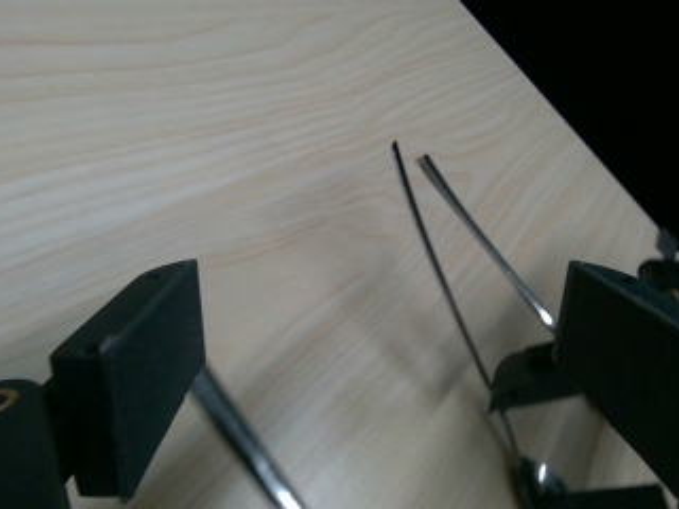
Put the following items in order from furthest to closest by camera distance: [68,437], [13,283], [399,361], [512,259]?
[512,259], [399,361], [13,283], [68,437]

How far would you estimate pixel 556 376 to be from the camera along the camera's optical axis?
5.91 inches

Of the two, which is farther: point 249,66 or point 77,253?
point 249,66

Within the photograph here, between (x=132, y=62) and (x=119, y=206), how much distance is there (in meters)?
0.072

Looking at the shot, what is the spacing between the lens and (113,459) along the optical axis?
2.56 inches

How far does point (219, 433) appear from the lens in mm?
135

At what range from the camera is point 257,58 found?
0.770ft

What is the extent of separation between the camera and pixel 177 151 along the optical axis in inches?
7.01

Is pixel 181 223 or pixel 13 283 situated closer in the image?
pixel 13 283

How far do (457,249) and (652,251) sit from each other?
253 mm

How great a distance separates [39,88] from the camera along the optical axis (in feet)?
0.525

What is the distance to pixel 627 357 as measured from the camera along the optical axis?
0.079 meters

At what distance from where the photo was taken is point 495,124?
349 millimetres

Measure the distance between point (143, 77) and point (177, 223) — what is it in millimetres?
70

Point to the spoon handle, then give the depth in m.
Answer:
[240, 440], 0.137 m

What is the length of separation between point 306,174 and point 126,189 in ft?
0.260

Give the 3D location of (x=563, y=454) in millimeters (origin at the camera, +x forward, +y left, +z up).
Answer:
(208, -102, -91)

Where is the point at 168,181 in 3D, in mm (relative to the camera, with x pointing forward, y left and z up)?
(169, 63, 27)
